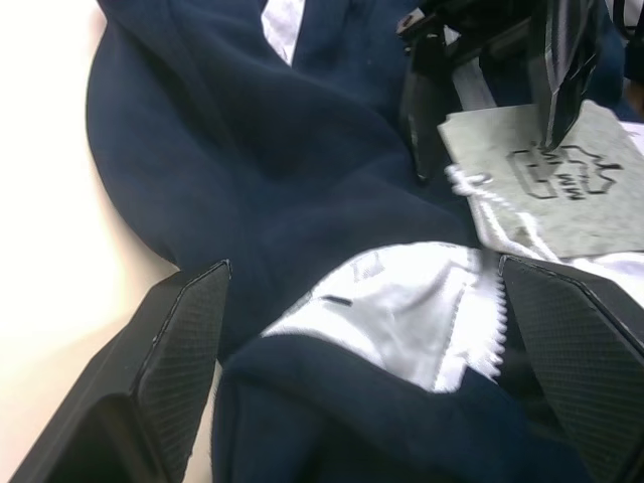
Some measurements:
So how far away from us is the spot at [501, 206] in this picture?
a. 15 cm
b. 31 cm
Answer: a
Camera-to-spot at [534, 364] range?
a. 3 cm
b. 9 cm
c. 5 cm
Answer: b
What's the front-to-back distance from the spot at [373, 376] to the spot at [319, 205], relative to the camera?
a. 13 cm
b. 5 cm
c. 8 cm
Answer: b
Are the camera and the spot at [127, 405] less than 10 cm apart?
a. No
b. Yes
Answer: b
Can you tell if the spot at [559, 133] is more than 30 cm away from the camera?
a. Yes
b. No
Answer: b
